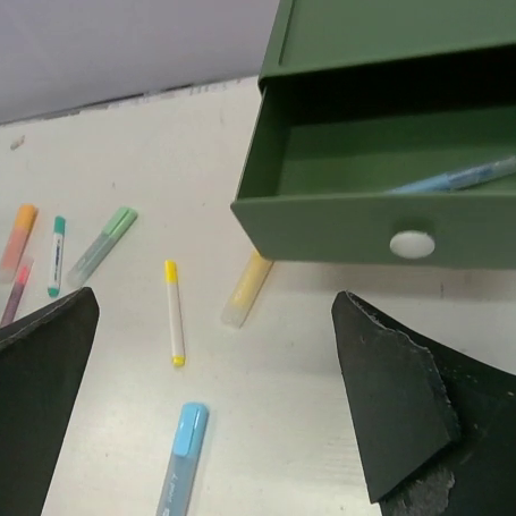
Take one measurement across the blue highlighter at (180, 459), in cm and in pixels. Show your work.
True span ≈ 2.4 cm
Opposite edges: (170, 457), (198, 463)
Apparent span = √((198 − 170)² + (463 − 457)²) = 29 px
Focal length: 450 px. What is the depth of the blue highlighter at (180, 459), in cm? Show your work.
Distance from the camera = focal length × true span ÷ apparent span = 450 × 2.4 ÷ 29 = 37.2 cm
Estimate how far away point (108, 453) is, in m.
0.41
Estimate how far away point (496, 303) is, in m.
0.37
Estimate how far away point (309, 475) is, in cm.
34.7
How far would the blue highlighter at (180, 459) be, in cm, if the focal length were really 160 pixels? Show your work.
Distance from the camera = focal length × true span ÷ apparent span = 160 × 2.4 ÷ 29 = 13.2 cm
